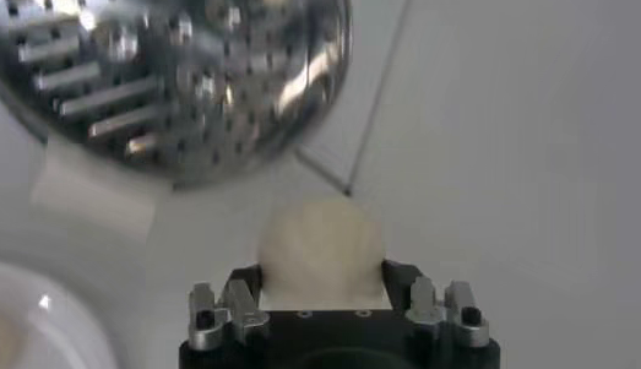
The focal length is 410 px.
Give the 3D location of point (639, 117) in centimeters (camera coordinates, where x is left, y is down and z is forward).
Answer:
(-71.5, -15.1, 92.3)

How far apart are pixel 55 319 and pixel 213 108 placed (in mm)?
275

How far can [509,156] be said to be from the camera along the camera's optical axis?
0.758 metres

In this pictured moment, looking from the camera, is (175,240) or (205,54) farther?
(175,240)

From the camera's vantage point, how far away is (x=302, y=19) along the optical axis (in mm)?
395

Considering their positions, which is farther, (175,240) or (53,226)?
(175,240)

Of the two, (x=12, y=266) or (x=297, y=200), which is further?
(x=297, y=200)

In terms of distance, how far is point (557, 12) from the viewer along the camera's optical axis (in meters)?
0.854

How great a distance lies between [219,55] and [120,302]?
29.7 centimetres

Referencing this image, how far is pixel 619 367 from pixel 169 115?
996mm

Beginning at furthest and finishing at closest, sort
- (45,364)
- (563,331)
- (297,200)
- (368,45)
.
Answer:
(563,331) → (368,45) → (297,200) → (45,364)

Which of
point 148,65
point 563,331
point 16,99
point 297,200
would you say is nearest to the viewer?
point 16,99

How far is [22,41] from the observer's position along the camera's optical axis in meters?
0.296

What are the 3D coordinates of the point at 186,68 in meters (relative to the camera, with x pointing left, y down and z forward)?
(0.124, -0.107, 0.367)

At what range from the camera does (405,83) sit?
0.653 m

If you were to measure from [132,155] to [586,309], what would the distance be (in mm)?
889

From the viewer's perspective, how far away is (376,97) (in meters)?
0.666

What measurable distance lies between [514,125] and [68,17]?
72.9cm

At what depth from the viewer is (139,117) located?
13.52 inches

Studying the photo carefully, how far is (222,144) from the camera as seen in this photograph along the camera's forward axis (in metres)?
0.383

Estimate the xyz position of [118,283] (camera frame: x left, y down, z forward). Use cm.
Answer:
(23.0, 11.3, 45.0)

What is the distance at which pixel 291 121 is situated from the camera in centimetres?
37.7

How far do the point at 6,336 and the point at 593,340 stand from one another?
97.8cm
